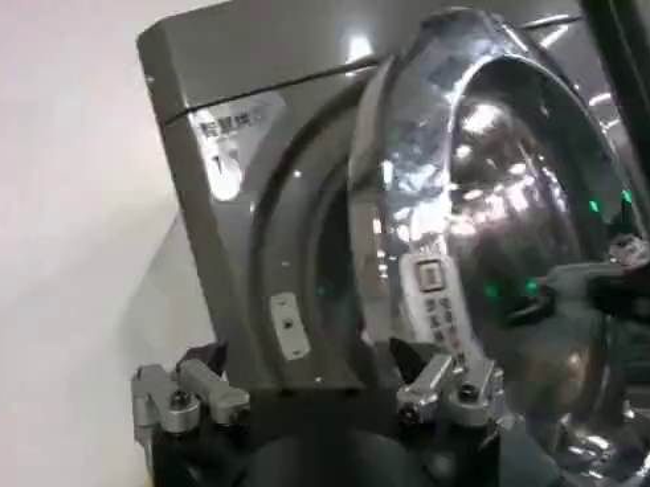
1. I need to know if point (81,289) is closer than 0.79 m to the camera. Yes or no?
no
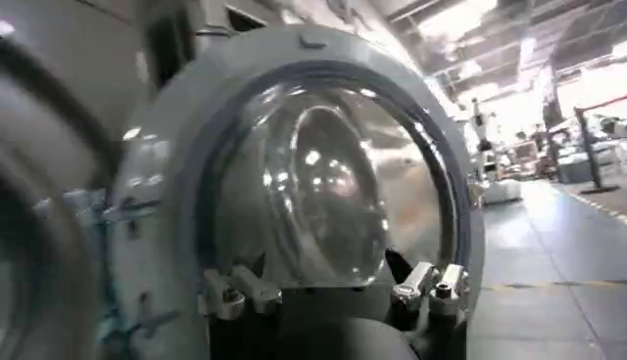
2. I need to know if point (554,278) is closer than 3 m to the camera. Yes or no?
yes
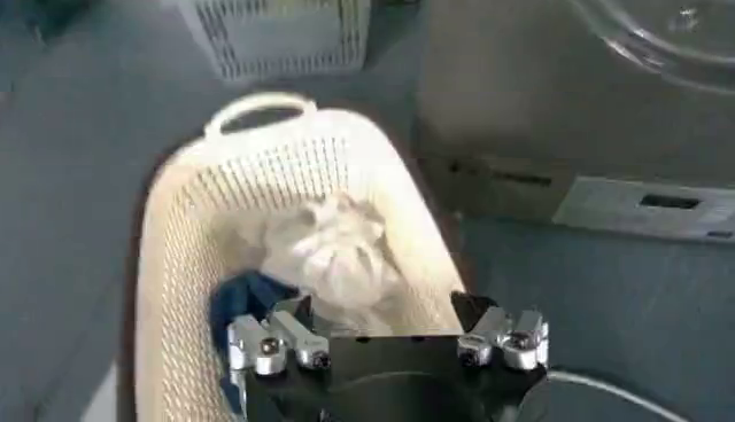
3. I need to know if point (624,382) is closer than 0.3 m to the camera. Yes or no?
no
